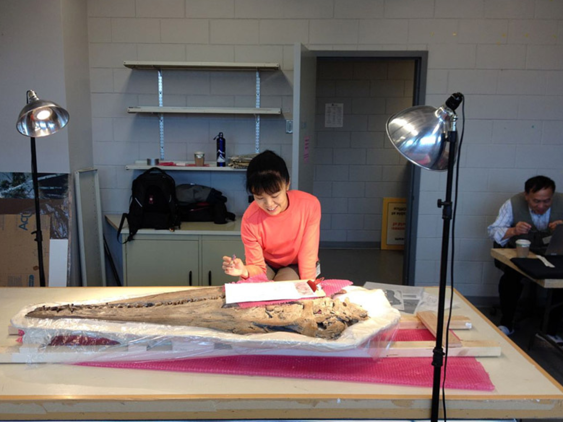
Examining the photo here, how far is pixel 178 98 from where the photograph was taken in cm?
400

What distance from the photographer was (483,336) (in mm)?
1708

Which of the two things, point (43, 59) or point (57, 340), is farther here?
point (43, 59)

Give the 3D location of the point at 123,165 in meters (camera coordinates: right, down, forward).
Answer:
(-1.31, -0.38, 4.05)

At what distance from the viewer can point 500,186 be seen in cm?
397

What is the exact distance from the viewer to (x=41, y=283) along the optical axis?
231cm

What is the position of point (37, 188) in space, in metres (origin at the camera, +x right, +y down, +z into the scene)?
(-1.17, -0.11, 2.34)

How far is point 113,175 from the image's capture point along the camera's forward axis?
4062mm

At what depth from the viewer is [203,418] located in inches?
53.3

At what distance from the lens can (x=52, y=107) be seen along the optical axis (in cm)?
209

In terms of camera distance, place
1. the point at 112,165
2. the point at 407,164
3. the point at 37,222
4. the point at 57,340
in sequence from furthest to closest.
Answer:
the point at 407,164, the point at 112,165, the point at 37,222, the point at 57,340

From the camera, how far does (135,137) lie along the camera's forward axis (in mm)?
4042

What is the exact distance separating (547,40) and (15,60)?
13.0 feet

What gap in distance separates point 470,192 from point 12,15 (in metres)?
3.69

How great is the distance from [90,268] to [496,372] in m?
3.12

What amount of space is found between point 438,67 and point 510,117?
0.70 meters

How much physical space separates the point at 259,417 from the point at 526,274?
2017 millimetres

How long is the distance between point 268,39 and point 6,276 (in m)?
2.62

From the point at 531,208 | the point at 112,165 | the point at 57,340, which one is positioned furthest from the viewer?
the point at 112,165

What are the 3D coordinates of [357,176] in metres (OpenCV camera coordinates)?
(0.88, -0.39, 5.66)

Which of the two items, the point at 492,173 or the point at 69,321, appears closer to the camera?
the point at 69,321

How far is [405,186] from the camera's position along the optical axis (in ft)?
18.6

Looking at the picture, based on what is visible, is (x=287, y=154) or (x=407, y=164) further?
(x=407, y=164)
